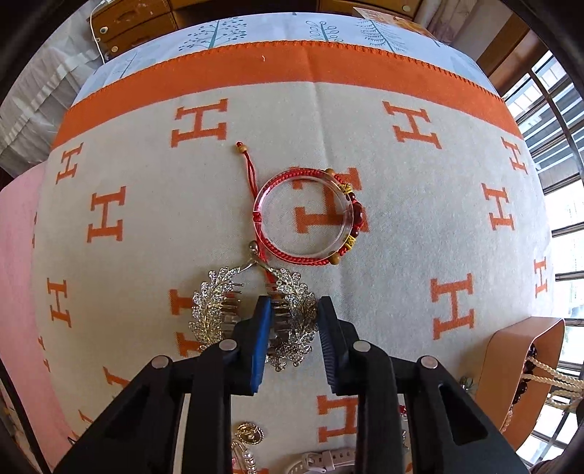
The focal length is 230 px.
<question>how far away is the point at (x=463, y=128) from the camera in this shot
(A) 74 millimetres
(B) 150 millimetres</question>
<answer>(B) 150 millimetres</answer>
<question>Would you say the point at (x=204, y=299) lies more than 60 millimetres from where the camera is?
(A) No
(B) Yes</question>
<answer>(B) Yes</answer>
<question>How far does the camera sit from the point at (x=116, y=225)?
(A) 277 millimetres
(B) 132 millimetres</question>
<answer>(B) 132 millimetres</answer>
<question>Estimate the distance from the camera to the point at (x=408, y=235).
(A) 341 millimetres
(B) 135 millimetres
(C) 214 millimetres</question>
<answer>(B) 135 millimetres</answer>
